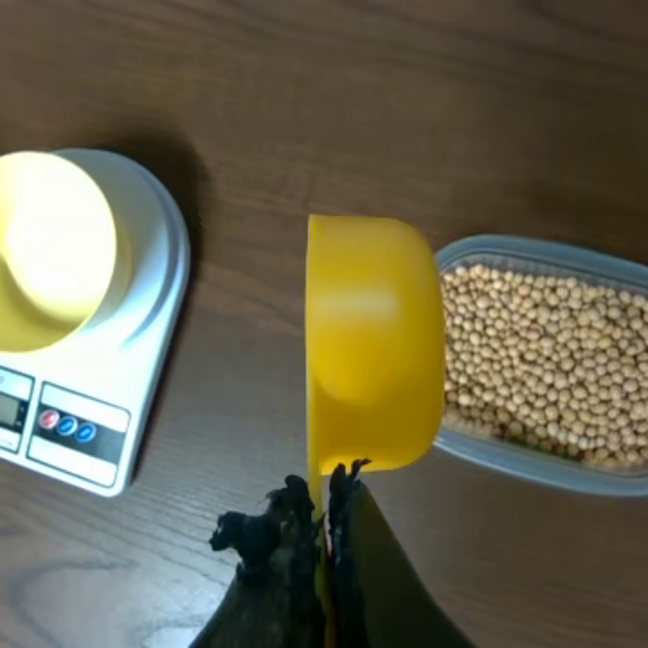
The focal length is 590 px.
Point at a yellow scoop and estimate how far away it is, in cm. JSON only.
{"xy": [375, 330], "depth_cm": 9.7}
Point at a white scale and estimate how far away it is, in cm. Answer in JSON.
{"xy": [47, 407], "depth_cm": 39.3}
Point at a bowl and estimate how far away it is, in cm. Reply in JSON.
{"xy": [508, 252], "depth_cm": 31.0}
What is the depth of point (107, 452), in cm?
38.6
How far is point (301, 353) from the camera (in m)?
0.391
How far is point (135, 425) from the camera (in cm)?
38.2
